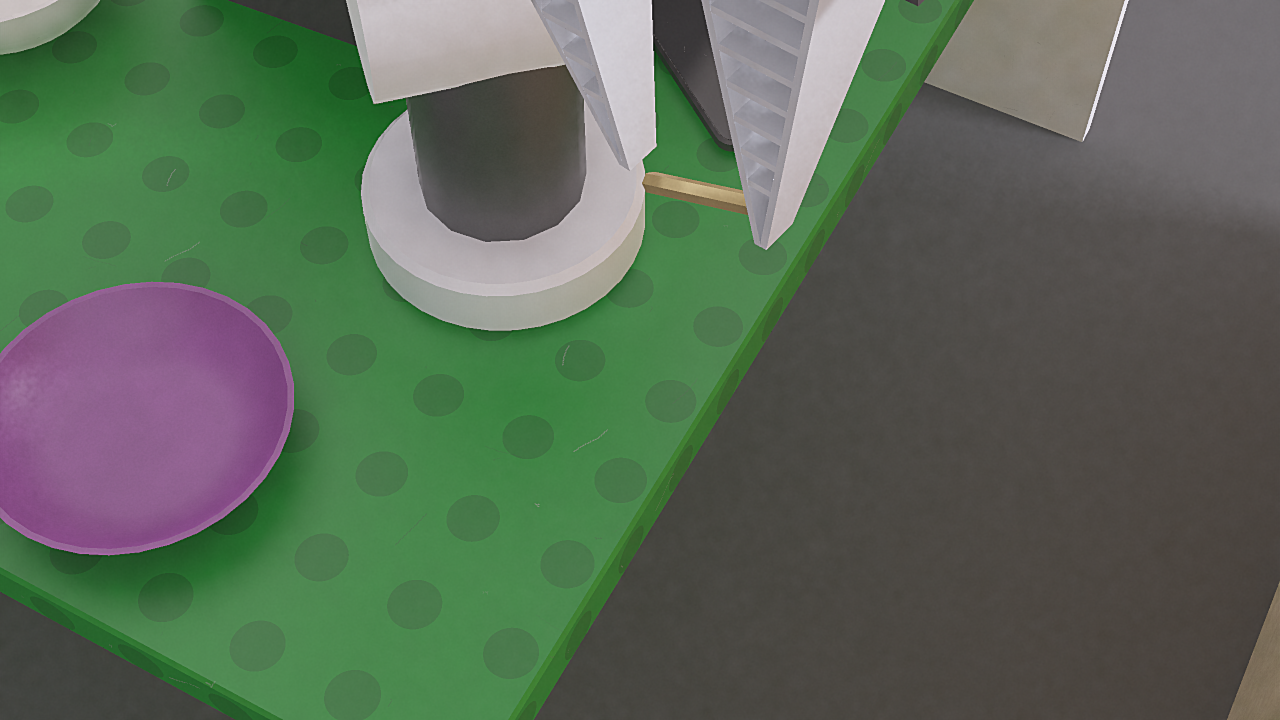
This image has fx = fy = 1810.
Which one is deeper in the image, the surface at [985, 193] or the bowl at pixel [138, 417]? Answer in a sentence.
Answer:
The surface at [985, 193] is farther.
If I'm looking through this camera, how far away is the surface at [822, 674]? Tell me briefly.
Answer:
Depth: 1.427 m.
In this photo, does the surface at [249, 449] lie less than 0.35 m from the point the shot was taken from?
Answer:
no
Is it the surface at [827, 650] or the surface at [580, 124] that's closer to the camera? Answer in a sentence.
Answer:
The surface at [580, 124] sits closer.
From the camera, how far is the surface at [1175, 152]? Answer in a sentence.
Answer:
I'd estimate 1.732 m.
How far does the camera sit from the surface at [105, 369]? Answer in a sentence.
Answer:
I'd estimate 0.832 m.
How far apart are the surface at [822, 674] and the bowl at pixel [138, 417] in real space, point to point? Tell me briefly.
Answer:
Roughly 0.746 m in a straight line.
